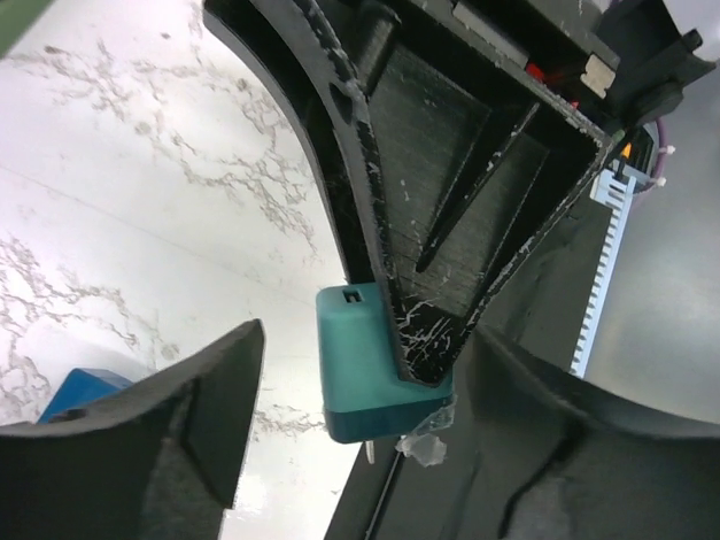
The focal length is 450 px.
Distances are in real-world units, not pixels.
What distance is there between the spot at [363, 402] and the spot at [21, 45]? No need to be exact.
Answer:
46 centimetres
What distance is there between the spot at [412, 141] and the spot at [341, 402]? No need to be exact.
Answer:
8 centimetres
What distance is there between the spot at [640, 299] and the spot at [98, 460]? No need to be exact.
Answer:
48 centimetres
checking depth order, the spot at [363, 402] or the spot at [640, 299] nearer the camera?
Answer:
the spot at [363, 402]
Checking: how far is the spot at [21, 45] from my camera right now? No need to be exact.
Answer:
39 centimetres
